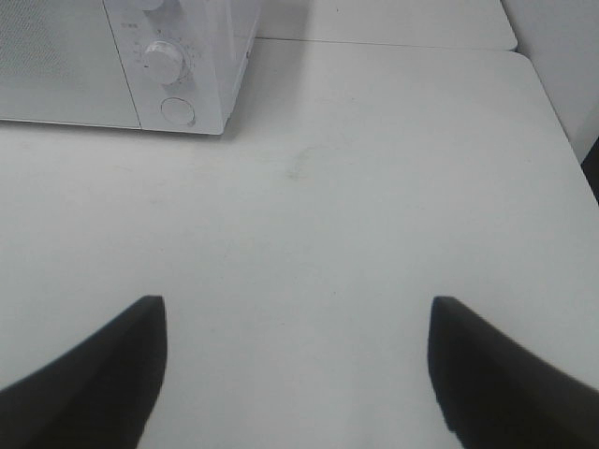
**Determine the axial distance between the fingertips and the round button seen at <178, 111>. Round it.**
41 cm

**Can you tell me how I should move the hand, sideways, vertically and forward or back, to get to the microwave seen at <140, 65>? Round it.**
left 15 cm, up 4 cm, forward 39 cm

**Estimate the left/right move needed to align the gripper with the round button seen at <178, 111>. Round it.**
left 12 cm

